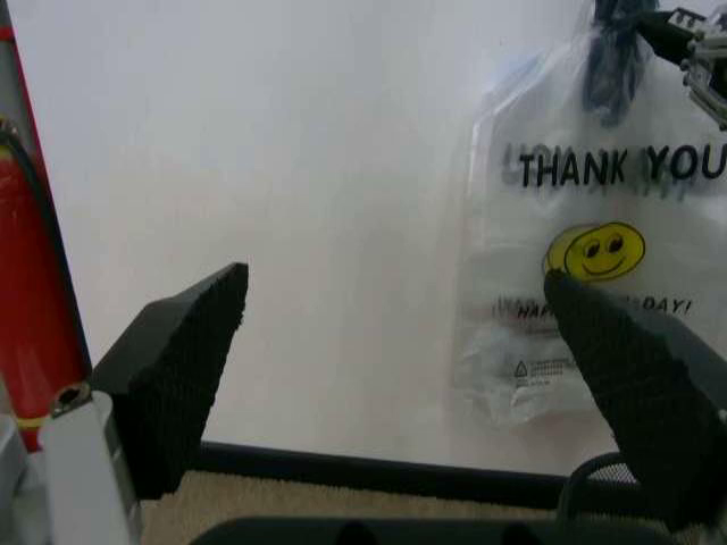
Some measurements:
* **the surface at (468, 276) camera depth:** 474 millimetres
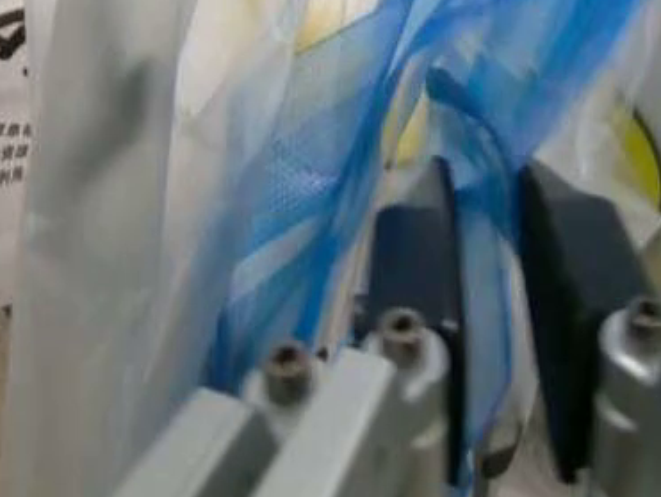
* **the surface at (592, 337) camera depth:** 83 millimetres
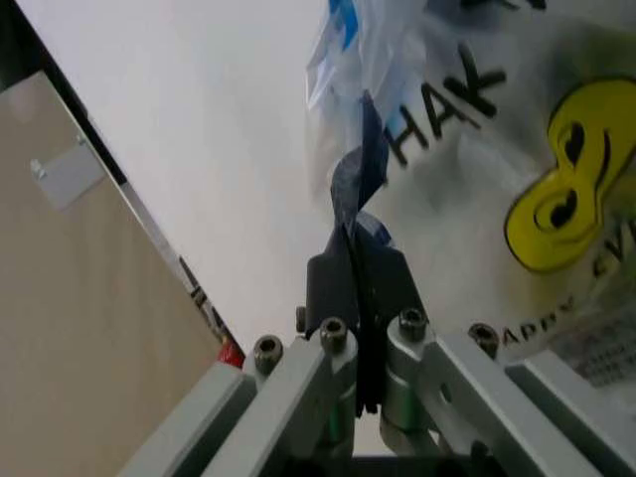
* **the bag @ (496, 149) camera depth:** 228 millimetres
